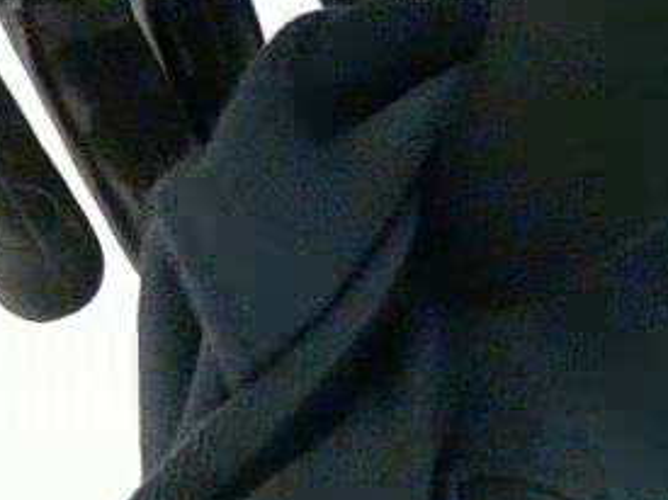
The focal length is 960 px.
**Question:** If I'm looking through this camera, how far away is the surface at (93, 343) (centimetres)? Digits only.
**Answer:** 47.2

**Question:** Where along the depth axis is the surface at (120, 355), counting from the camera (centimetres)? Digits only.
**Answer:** 47.3

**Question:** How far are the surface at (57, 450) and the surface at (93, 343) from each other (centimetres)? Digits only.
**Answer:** 5.6

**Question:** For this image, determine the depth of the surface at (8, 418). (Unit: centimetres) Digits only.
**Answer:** 46.1

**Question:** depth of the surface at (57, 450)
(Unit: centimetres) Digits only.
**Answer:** 46.3

